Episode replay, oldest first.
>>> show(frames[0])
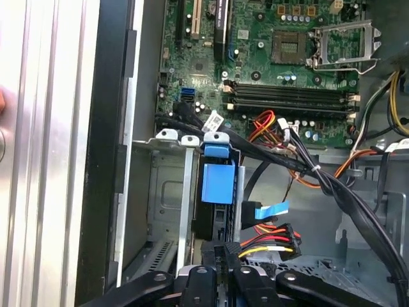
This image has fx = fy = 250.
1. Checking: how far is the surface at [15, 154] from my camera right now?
about 34.7 centimeters
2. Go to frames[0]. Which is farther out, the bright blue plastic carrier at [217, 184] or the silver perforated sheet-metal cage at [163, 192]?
the silver perforated sheet-metal cage
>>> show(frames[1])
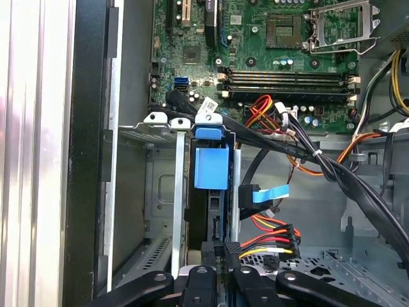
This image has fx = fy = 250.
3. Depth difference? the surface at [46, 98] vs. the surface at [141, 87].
about 6.5 centimeters
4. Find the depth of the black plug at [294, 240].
about 18.5 centimeters
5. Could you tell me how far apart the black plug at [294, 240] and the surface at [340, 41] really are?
about 23.4 centimeters
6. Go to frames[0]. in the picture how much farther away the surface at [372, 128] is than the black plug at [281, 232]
about 12.7 centimeters
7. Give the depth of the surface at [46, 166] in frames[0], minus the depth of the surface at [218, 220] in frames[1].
17.8 centimeters
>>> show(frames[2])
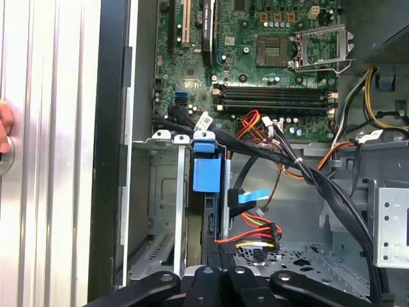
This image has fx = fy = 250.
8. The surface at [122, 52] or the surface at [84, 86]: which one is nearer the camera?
the surface at [122, 52]
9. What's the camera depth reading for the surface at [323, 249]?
about 34.5 centimeters
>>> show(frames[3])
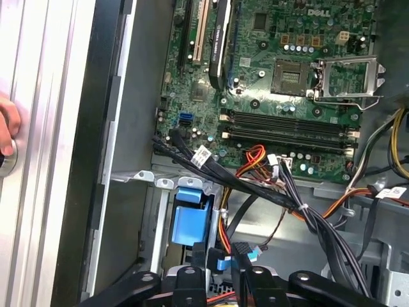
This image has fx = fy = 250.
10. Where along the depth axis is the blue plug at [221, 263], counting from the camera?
about 15.8 centimeters
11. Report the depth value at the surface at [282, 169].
about 27.2 centimeters
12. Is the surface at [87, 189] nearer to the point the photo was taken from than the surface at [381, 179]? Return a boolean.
true
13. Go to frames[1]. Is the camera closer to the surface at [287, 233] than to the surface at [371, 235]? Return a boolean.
true
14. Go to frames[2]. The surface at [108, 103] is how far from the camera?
about 18.9 centimeters
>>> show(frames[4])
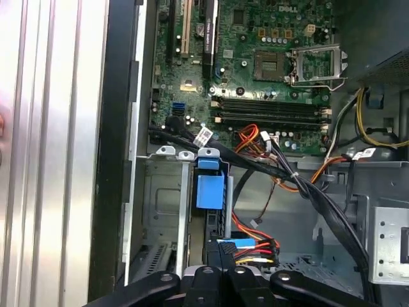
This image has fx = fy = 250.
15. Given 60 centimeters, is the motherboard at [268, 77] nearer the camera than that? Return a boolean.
true
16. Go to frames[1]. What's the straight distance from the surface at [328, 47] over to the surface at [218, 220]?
about 24.7 centimeters
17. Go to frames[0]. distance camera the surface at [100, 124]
about 16.1 centimeters
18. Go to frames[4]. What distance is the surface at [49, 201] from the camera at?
about 35.9 centimeters
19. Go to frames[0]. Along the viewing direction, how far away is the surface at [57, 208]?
about 34.3 centimeters
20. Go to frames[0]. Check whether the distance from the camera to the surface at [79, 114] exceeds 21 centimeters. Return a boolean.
true
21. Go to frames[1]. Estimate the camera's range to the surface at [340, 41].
about 28.4 centimeters
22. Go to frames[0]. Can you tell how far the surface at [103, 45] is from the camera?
about 16.2 centimeters
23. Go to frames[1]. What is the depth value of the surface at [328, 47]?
about 28.8 centimeters
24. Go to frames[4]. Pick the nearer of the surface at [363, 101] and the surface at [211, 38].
the surface at [211, 38]
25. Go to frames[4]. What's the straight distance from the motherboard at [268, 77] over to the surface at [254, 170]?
about 14.0 centimeters
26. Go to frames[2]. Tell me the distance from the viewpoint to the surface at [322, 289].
about 10.3 centimeters
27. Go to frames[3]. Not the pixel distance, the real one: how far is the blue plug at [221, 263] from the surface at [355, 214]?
about 19.0 centimeters
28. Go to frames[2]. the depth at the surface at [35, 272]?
about 37.0 centimeters
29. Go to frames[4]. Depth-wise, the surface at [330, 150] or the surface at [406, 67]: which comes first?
the surface at [406, 67]
